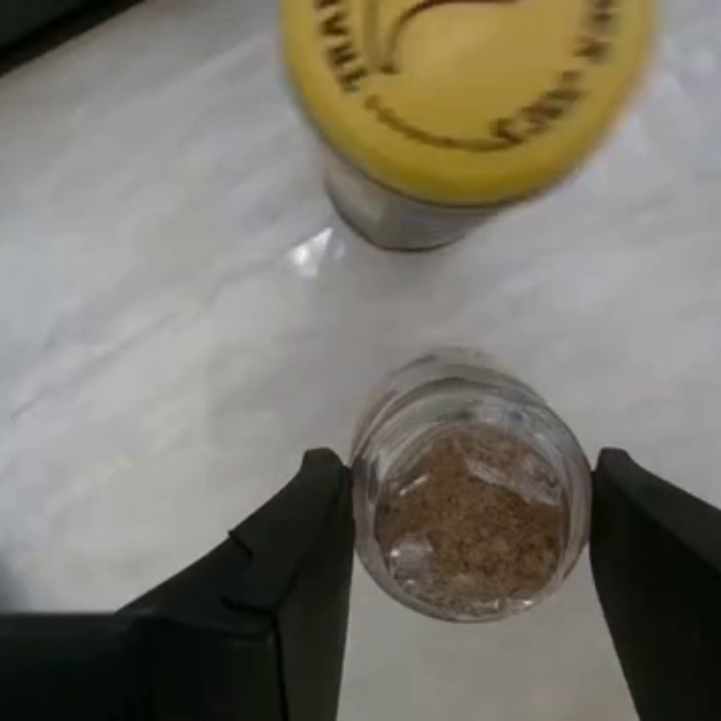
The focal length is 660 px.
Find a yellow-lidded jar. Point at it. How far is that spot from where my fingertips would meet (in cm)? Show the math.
Where the fingertips would meet: at (466, 486), depth ≈ 11.0 cm
Yellow-lidded jar: at (466, 94), depth ≈ 8.0 cm
Ahead = object depth − fingertip depth = 8.0 − 11.0 = -3.0 cm
Right of the fingertips ≈ -0.3 cm
Down from the fingertips ≈ -5.3 cm
Distance = √(ahead² + right² + down²) = √((-3.0)² + (-0.3)² + (-5.3)²) = 6.1 cm
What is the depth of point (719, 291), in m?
0.197
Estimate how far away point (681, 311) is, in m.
0.196
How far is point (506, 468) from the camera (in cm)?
9.8
